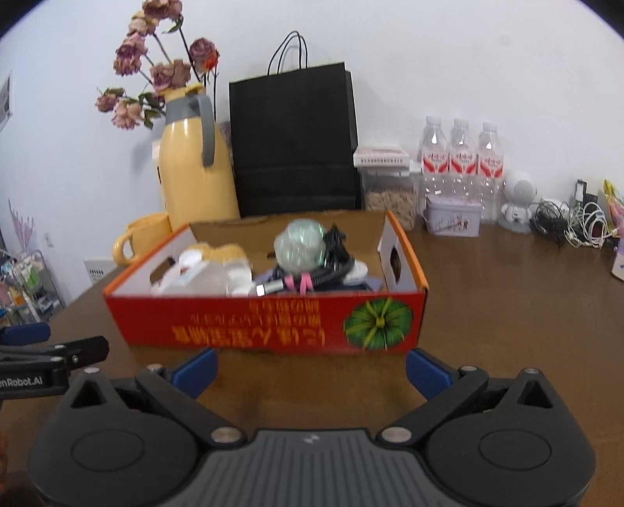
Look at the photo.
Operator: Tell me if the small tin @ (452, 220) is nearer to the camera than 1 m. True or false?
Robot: true
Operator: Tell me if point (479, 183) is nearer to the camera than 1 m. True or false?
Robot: true
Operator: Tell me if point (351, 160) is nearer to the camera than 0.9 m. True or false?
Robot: true
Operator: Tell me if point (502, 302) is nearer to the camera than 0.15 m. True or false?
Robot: false
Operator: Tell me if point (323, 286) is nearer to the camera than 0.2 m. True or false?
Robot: false
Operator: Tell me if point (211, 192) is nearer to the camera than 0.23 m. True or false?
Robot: false
